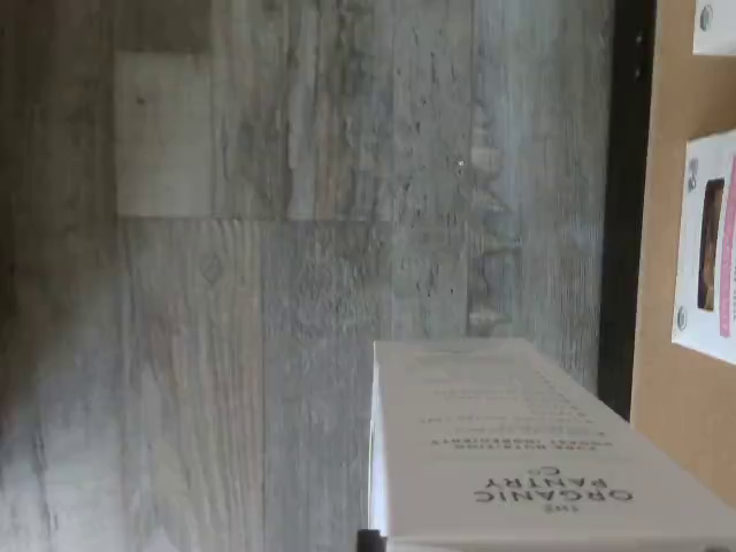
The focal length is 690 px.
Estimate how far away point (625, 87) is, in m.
0.459
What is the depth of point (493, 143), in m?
0.476
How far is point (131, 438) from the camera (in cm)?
48.0
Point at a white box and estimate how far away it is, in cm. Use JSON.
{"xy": [704, 316], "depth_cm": 38.2}
